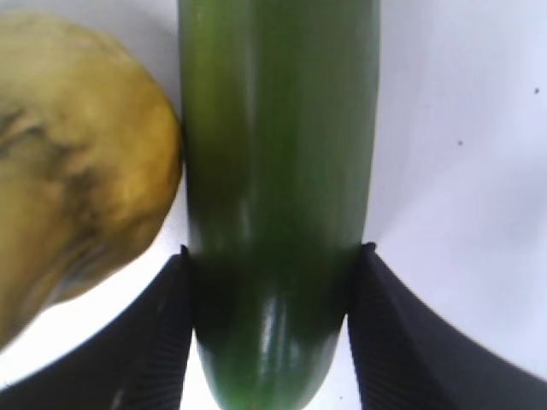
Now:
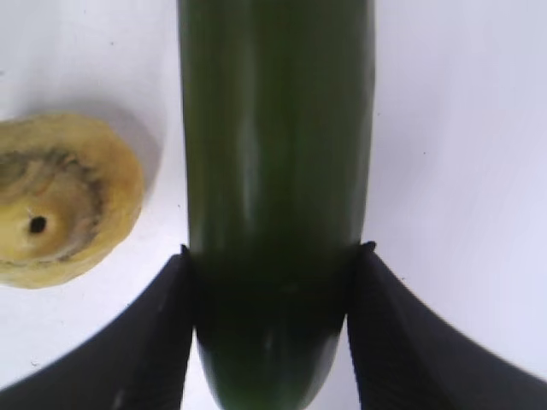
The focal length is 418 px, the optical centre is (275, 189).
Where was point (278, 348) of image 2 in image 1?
moved
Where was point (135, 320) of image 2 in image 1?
on the gripper
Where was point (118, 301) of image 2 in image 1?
hidden
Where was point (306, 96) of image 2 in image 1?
moved
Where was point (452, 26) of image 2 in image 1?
out of view
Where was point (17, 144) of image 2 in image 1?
out of view
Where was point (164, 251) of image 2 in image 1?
hidden
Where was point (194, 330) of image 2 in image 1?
on the gripper
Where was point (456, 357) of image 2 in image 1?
on the gripper
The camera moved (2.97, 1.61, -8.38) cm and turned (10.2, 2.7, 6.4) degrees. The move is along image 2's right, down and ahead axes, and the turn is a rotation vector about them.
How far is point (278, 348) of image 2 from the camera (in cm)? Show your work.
Match in image 1: it moved, so can't triangulate
Depth ≈ 10.7 cm
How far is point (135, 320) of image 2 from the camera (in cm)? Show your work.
Match in image 1: it moves with the camera, so can't triangulate
Depth ≈ 8.2 cm
